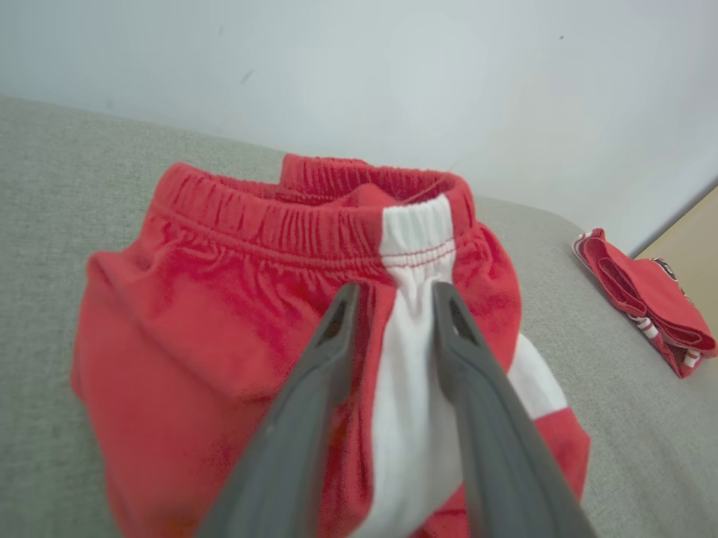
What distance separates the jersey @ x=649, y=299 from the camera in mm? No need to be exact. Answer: The jersey @ x=649, y=299 appears at a camera distance of 338 mm.
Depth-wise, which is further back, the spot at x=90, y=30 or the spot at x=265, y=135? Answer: Comparing the spot at x=265, y=135 and the spot at x=90, y=30, the more distant object is the spot at x=265, y=135.
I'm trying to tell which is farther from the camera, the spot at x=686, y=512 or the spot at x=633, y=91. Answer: Given the spot at x=686, y=512 and the spot at x=633, y=91, the farther one from the lens is the spot at x=633, y=91.
